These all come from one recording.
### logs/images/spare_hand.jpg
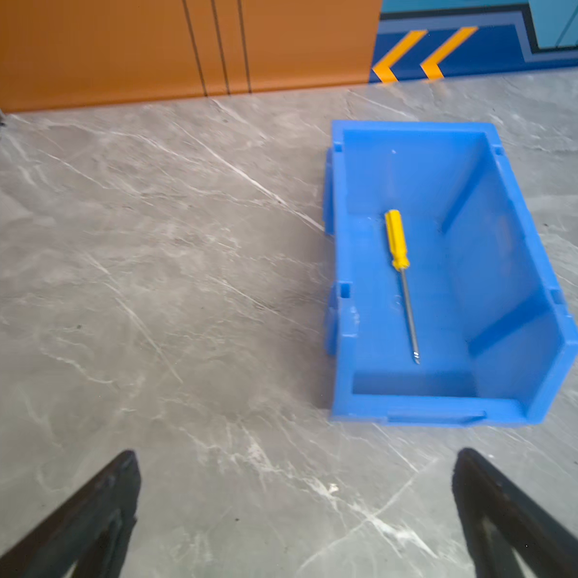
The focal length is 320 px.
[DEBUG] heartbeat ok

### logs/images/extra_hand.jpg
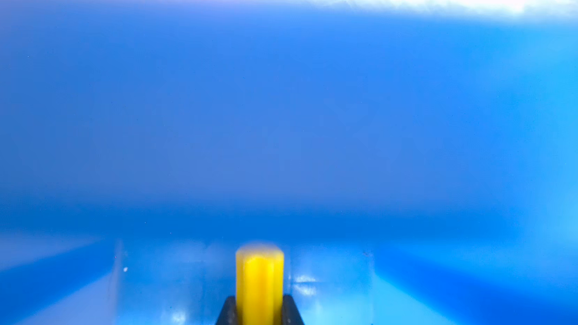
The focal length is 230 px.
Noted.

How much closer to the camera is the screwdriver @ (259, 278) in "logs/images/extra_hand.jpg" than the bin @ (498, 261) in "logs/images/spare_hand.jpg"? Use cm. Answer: 19.8
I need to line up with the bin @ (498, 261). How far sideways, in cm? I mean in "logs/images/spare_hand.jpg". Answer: 17.2 to the right
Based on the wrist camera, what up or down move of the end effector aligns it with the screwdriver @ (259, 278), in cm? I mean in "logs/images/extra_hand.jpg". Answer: 2.4 up
